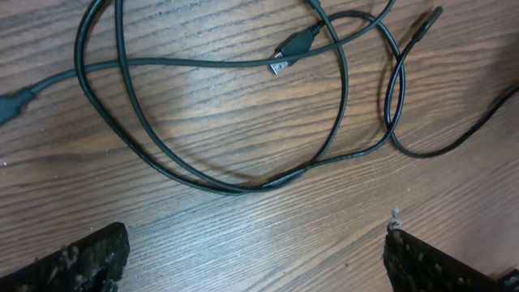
How far does the thin black plug located at column 13, row 101 sit to either side of the jaws? I need it in m. Roughly is fine. Reply in plain English. Answer: 0.14 m to the left.
What forward advance puts the fingertips level with the thin black plug located at column 13, row 101? I need it in m. Roughly is fine. Reply in plain English. Answer: I'd say 0.08 m.
Using the camera on the wrist, should the hand be nudged up or down to point right at the thin black plug located at column 13, row 101? Reply in plain English. Answer: The answer is up.
